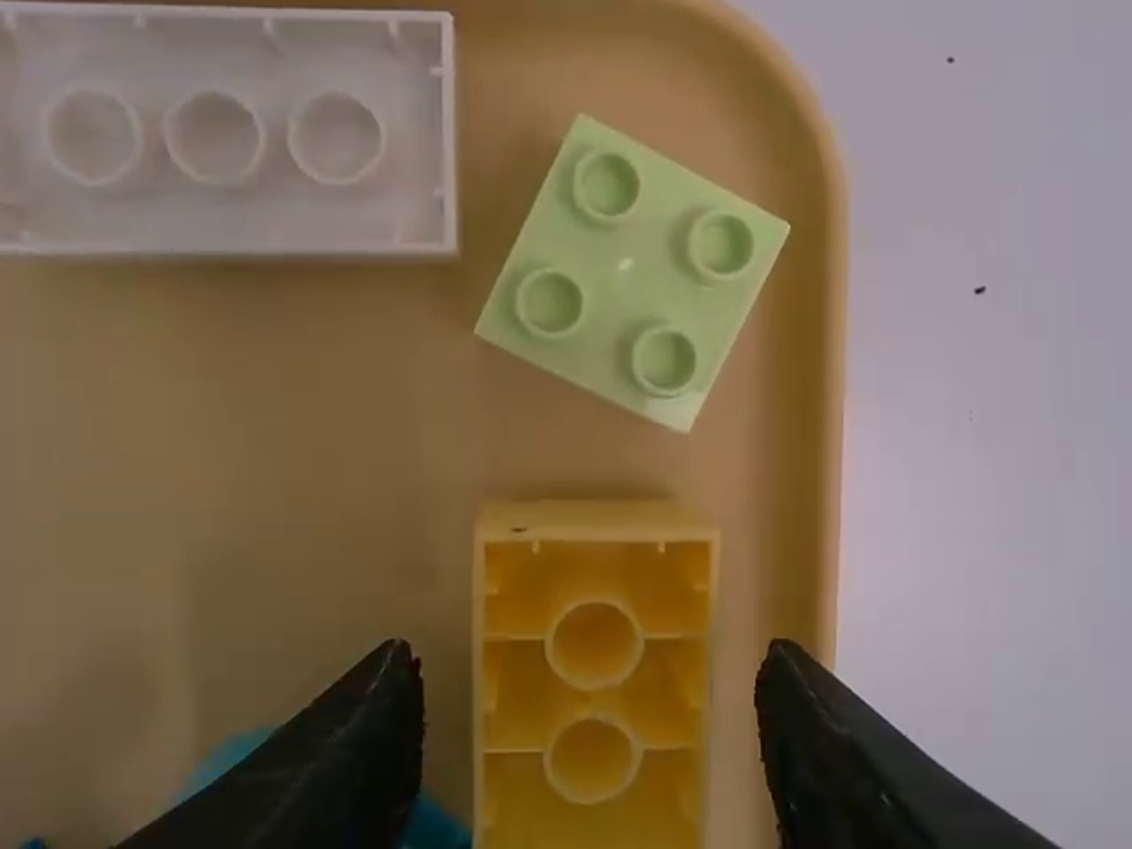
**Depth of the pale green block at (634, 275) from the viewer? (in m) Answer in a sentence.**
From the viewpoint of this photo, the pale green block at (634, 275) is 0.091 meters away.

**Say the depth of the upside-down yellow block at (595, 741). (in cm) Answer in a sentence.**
The z-distance from the camera to the upside-down yellow block at (595, 741) is 9.5 centimeters.

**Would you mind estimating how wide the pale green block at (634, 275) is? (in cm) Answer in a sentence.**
The pale green block at (634, 275) is approximately 3.2 centimeters in width.

